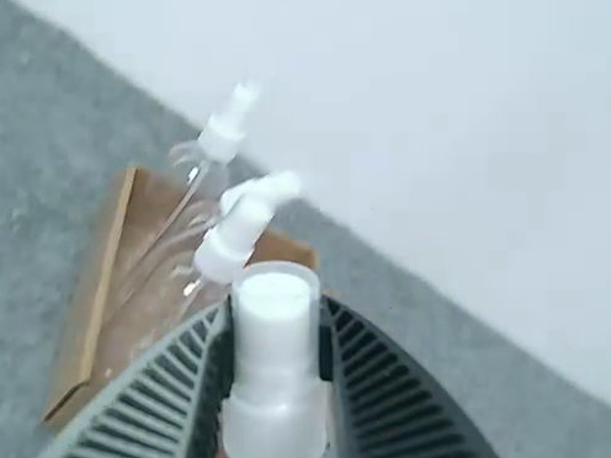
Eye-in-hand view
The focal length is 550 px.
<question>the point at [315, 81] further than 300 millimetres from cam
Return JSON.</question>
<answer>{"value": true}</answer>
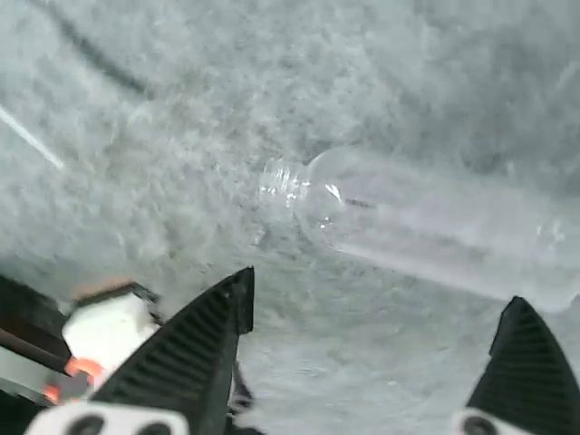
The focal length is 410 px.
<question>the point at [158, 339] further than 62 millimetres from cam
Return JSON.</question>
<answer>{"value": true}</answer>
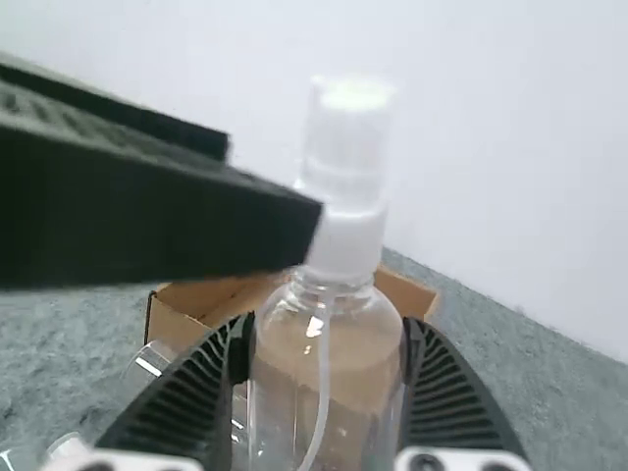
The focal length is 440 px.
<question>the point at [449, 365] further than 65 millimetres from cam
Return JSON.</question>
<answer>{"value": true}</answer>
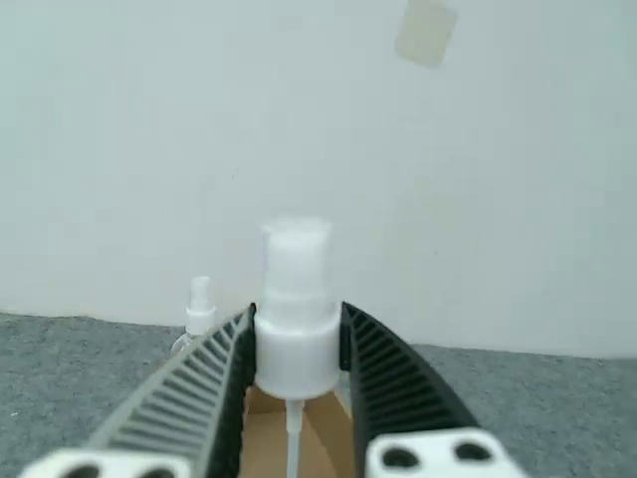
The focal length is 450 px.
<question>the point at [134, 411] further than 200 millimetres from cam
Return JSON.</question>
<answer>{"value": false}</answer>
